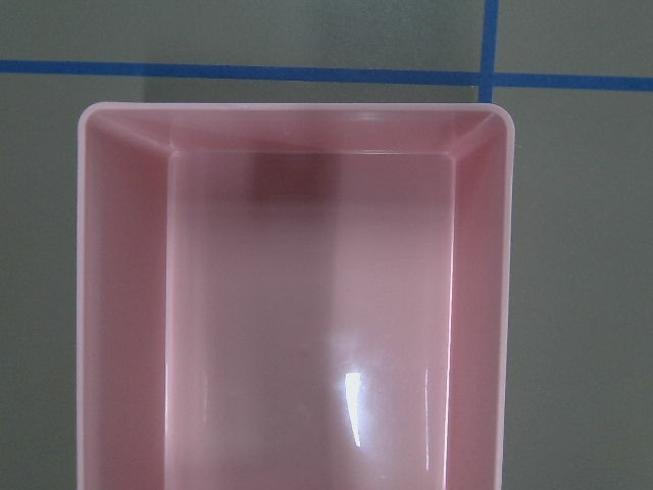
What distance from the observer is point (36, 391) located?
1.268 feet

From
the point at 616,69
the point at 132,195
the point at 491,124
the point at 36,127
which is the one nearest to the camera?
the point at 491,124

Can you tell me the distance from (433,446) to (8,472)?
350 millimetres

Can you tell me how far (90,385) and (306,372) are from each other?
0.15 metres

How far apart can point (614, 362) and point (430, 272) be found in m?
0.15

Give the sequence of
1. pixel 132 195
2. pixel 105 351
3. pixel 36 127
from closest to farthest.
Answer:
pixel 105 351 → pixel 132 195 → pixel 36 127

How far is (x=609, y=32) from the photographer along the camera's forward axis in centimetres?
34.8

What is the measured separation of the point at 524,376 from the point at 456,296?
81 millimetres

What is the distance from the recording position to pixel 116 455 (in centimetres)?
31.3

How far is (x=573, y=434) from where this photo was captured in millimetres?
360

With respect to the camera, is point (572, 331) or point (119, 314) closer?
point (119, 314)

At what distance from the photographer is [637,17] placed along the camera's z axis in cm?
34.6

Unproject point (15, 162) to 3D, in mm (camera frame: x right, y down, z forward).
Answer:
(-253, -65, 381)

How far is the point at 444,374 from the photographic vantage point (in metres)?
0.36

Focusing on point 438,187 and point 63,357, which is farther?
point 63,357

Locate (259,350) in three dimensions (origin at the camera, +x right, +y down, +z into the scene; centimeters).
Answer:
(-5.3, 8.4, 37.1)

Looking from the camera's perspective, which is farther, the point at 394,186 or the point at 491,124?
the point at 394,186

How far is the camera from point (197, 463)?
377 millimetres

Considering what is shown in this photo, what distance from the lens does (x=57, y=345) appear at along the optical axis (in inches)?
15.10

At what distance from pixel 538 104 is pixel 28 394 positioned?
1.527 ft

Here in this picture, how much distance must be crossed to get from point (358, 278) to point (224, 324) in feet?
0.36

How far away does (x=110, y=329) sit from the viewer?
0.996 feet

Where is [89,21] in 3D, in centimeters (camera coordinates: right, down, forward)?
(-18.9, -17.6, 37.3)
